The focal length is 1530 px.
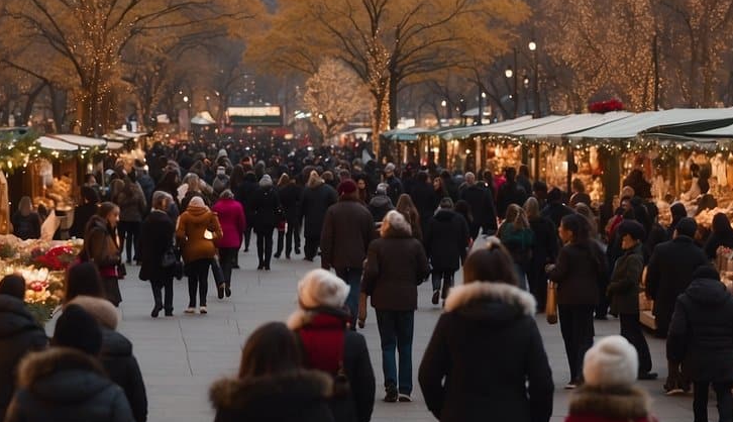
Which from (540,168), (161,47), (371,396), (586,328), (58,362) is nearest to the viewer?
(58,362)

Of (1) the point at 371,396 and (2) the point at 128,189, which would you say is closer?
(1) the point at 371,396

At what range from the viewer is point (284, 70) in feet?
194

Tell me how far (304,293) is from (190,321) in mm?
11805

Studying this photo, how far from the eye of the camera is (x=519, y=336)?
24.9 feet

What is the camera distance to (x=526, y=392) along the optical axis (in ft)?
25.5

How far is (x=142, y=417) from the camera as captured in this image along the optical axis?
26.3 feet

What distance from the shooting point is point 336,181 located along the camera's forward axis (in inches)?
1325

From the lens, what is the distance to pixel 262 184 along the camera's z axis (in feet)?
87.5

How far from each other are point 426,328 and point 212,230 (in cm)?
323

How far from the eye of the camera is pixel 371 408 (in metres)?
7.87

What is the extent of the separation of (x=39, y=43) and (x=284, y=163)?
1278cm

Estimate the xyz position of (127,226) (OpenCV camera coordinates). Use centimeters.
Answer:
(-416, 27, 2650)

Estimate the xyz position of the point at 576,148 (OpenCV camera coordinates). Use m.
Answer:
(4.58, -1.37, 34.05)

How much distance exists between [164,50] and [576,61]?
52.7 ft

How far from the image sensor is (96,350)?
694cm

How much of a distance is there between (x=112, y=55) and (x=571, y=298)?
36.9 metres

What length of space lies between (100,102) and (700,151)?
34018 mm

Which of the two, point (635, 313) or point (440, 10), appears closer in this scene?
point (635, 313)

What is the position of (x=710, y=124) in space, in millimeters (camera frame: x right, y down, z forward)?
(5395, -1362, 24588)

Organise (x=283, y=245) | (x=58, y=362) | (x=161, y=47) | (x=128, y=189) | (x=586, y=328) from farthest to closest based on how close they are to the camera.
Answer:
(x=161, y=47)
(x=283, y=245)
(x=128, y=189)
(x=586, y=328)
(x=58, y=362)

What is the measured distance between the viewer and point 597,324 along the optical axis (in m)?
19.7
